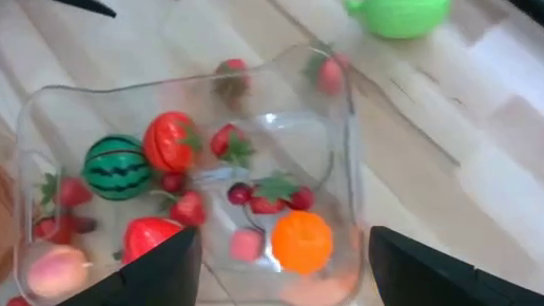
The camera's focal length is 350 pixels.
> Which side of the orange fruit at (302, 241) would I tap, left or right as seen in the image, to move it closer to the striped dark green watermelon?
right
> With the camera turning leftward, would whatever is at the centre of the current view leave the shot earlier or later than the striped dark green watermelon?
earlier
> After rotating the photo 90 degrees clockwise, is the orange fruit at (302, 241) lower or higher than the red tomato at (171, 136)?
lower
